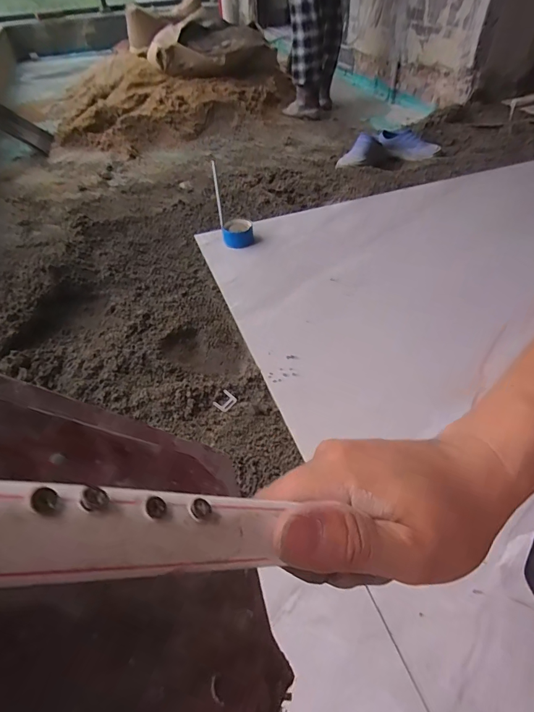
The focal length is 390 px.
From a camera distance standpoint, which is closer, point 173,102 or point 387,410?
point 387,410

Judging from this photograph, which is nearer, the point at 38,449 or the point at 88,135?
the point at 38,449

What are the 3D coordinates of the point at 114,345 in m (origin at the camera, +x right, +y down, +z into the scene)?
(-0.290, -0.019, 0.746)

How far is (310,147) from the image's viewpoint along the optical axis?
163.2 cm

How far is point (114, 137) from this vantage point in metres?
1.64

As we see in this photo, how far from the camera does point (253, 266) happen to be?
884 millimetres

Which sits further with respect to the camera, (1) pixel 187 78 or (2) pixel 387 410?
(1) pixel 187 78

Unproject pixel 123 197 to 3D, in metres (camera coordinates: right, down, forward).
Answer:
(-0.501, -0.555, 1.377)

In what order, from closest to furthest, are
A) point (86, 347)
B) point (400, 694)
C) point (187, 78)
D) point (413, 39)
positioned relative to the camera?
point (400, 694)
point (86, 347)
point (413, 39)
point (187, 78)

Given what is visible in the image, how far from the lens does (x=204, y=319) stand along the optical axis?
31.92 inches

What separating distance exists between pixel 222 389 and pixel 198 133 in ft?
5.01

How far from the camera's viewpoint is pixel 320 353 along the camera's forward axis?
71.3cm

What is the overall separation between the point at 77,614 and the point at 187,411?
522 mm

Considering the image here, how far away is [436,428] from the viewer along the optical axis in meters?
0.60

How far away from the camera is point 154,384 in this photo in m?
0.69

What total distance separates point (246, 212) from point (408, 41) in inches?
49.39

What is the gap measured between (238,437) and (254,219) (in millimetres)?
669

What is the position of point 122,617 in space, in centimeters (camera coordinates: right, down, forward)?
(-4.5, 8.2, 12.3)

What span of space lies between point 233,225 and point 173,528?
92.5 centimetres

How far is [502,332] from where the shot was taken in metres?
0.73

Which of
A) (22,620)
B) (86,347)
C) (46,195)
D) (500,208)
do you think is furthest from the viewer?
(46,195)

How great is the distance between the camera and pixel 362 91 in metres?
2.04

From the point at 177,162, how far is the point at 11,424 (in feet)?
5.38
